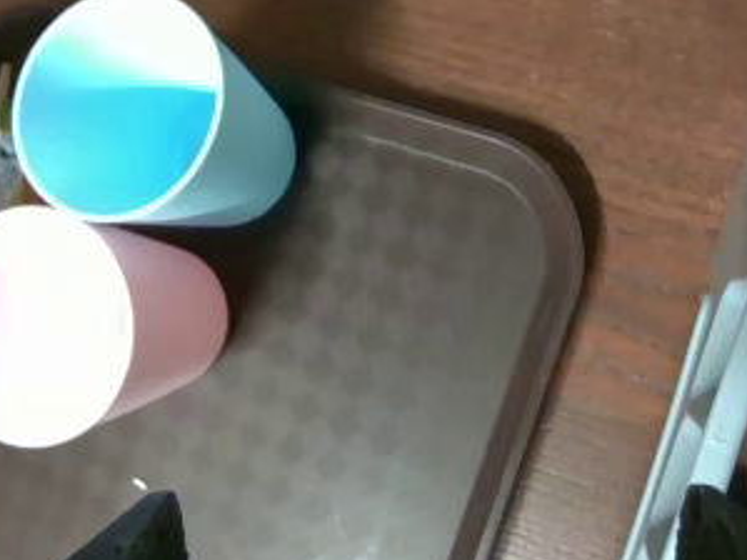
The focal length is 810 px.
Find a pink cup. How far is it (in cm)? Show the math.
Pixel: (83, 318)
Opposite edges: (23, 209), (118, 413)
Size in pixels = √((118 − 23)² + (413 − 209)²) = 225 px
Actual size ≈ 7.3 cm
Depth = focal length × actual size ÷ size in pixels = 810 × 7.3 ÷ 225 = 26.3 cm
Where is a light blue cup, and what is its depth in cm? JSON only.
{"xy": [156, 143], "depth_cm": 30.3}
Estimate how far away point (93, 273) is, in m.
0.26
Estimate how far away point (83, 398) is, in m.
0.26
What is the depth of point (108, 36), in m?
0.28
